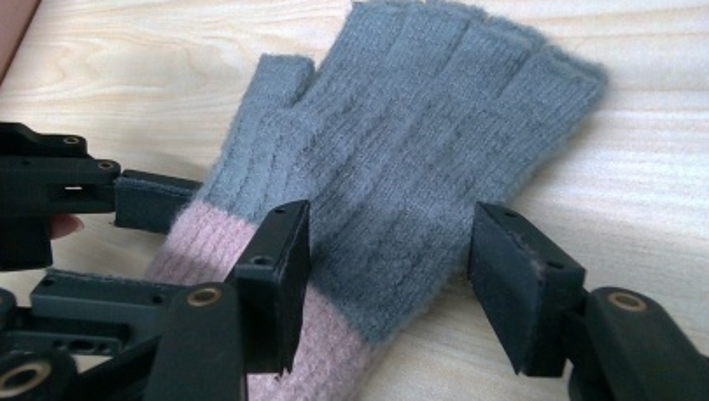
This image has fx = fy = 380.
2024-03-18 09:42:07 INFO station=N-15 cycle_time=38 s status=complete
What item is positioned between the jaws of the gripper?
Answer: A fingerless knitted glove
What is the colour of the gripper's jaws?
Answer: Black
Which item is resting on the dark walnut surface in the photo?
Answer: The surface is not dark walnut; it has a pale wood-grain appearance.
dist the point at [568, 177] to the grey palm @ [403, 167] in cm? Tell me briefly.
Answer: Just about 5.0 centimetres.
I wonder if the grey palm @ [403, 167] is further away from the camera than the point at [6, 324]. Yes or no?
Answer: yes
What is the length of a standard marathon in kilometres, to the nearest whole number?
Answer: 42 kilometres
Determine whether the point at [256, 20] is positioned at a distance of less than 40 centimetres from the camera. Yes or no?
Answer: yes
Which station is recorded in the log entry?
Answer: The log entry records station N-15.
